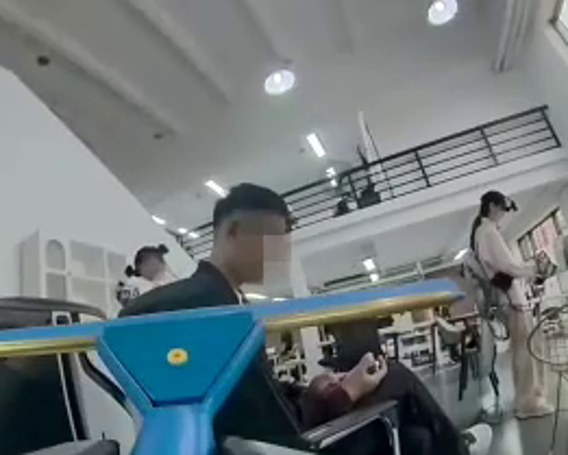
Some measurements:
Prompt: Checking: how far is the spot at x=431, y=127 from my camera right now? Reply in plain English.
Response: 6.42 metres.

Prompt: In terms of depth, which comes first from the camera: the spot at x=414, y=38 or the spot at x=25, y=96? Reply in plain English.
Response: The spot at x=25, y=96, it seems.

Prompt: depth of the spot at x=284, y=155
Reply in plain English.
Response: The spot at x=284, y=155 sits about 7.29 metres away.

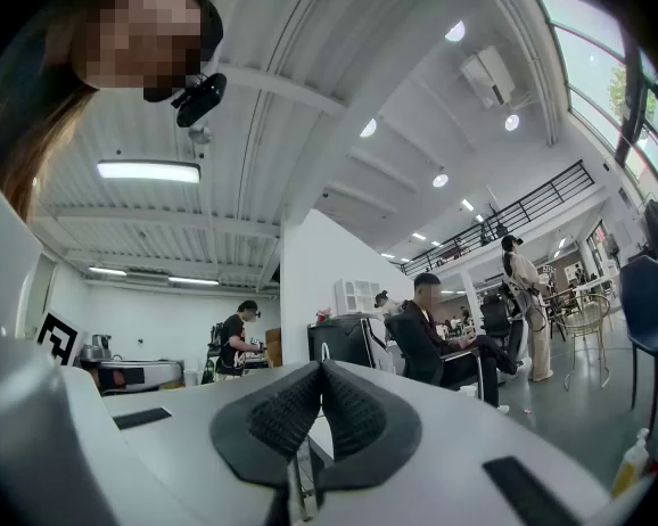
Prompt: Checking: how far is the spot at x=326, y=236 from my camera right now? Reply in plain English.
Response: 3.82 metres.

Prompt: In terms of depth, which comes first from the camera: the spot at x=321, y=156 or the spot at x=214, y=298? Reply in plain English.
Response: The spot at x=321, y=156, it seems.

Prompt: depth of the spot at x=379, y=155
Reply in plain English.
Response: The spot at x=379, y=155 sits about 5.20 metres away.

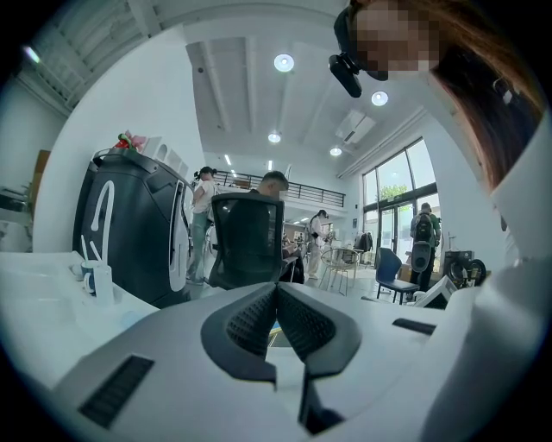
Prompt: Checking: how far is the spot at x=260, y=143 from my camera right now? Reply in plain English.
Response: 6.22 metres.

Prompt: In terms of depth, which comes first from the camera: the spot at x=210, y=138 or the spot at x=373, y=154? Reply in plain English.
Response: The spot at x=373, y=154, it seems.

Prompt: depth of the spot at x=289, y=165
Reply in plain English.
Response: The spot at x=289, y=165 sits about 6.96 metres away.

